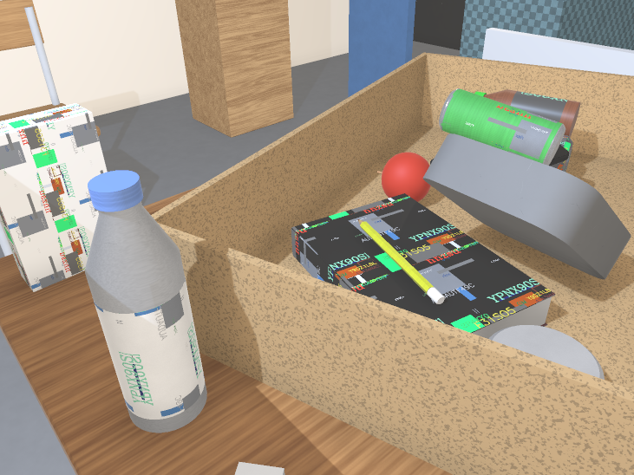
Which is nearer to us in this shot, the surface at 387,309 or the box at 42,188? I'd say the surface at 387,309.
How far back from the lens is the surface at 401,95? It's 79.9 centimeters away.
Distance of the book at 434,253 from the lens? About 52.3 centimeters from the camera.
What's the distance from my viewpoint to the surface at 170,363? Looks like 37.2 centimeters.
